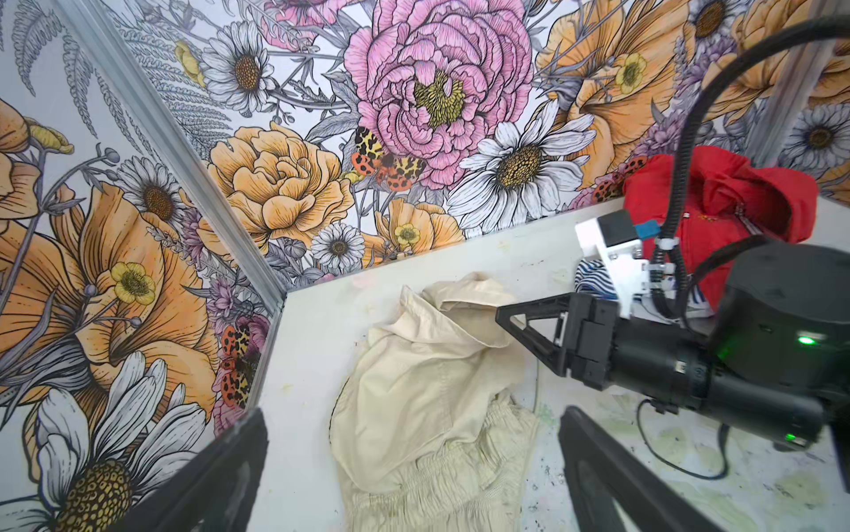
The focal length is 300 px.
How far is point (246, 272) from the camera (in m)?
0.678
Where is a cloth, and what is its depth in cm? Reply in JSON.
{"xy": [432, 446], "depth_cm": 35.0}
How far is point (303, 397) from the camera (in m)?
0.511
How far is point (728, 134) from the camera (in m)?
0.679
